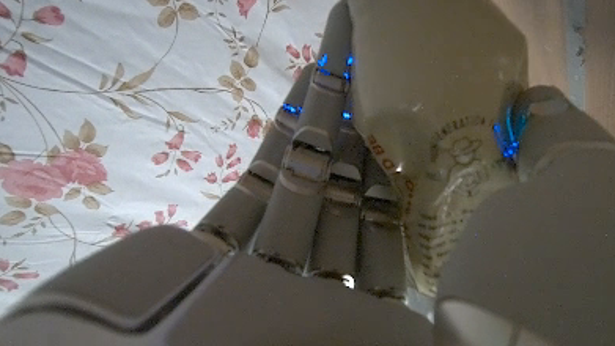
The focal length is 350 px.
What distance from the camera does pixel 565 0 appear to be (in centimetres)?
24.7

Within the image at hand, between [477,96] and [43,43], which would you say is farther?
[43,43]

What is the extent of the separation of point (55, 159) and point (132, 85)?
0.396ft

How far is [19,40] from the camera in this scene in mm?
373

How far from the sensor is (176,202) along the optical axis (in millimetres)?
543

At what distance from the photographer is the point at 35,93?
0.40m

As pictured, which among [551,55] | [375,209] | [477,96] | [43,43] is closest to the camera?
[477,96]

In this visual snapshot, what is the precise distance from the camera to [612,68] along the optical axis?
9.96 inches

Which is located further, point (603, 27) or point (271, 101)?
point (271, 101)

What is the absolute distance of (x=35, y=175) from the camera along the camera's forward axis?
17.55 inches

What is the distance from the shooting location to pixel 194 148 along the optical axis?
50.7cm

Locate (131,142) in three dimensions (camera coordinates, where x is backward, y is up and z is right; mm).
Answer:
(-467, 33, -213)

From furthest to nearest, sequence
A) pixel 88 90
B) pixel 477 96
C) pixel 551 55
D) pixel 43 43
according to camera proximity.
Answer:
pixel 88 90
pixel 43 43
pixel 551 55
pixel 477 96

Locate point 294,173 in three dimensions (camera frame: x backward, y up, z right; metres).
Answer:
(-0.108, -0.001, -0.003)

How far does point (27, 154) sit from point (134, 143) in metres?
0.10

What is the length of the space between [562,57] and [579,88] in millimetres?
39

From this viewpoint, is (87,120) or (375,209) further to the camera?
(87,120)

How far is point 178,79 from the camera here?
448mm

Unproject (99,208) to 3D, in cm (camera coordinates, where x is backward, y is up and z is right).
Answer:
(-49.9, -4.6, -27.0)

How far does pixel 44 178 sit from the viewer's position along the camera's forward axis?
45.1 cm

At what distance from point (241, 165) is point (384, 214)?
45.9cm

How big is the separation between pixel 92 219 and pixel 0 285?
0.438 feet

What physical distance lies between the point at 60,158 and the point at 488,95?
483 mm
